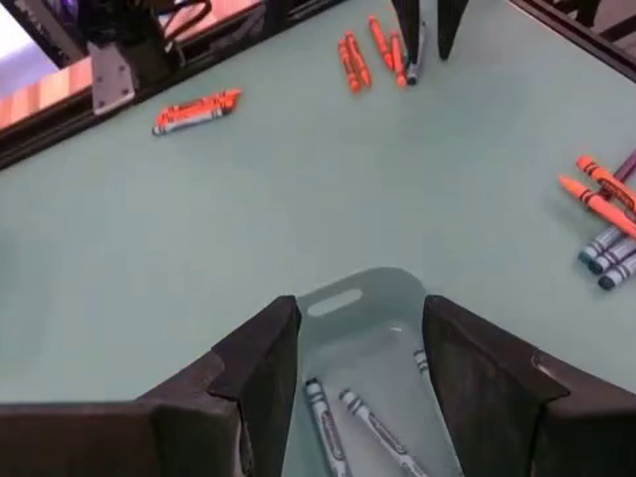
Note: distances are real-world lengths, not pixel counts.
Prompt: How far is the spot at pixel column 159, row 318 located from the spot at pixel column 444, row 314? Roughly is fine. Don't use digits.
Response: Two hundred seventy-eight millimetres

Prompt: For the spot at pixel column 53, row 429 and the spot at pixel column 439, row 92, which is farther from the camera?
Response: The spot at pixel column 439, row 92

Prompt: Tell me which of the spot at pixel column 432, row 306 and the spot at pixel column 478, row 141 is more distant from the lens.
Response: The spot at pixel column 478, row 141

Prompt: How far away from the viewer does the spot at pixel column 159, row 318 sit? Roughly is fine. Don't use digits.
Response: Three hundred twenty-four millimetres

